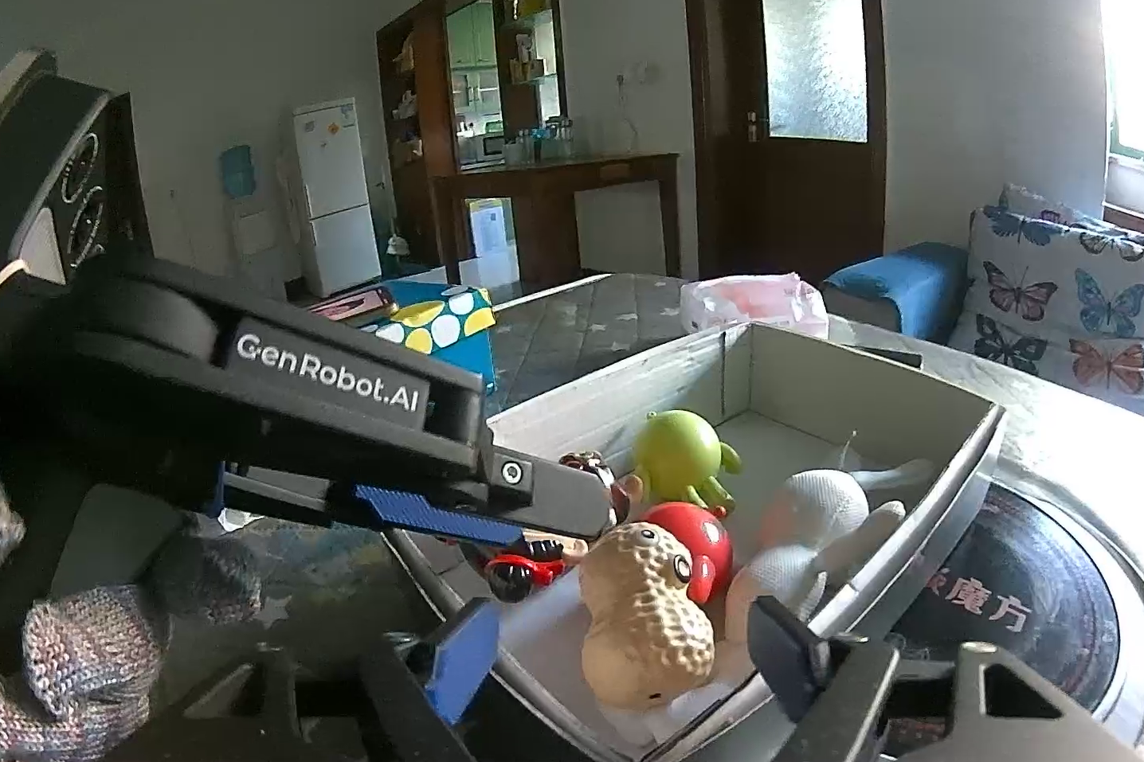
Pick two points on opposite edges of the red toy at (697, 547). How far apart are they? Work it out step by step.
Physical size: about 4.3 cm
Edge pixels: (669, 502), (724, 589)
Size in pixels = sqrt((724 - 669)^2 + (589 - 502)^2) = 103 px
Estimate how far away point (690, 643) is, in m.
0.18
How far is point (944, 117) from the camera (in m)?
1.47
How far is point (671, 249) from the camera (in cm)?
253.2
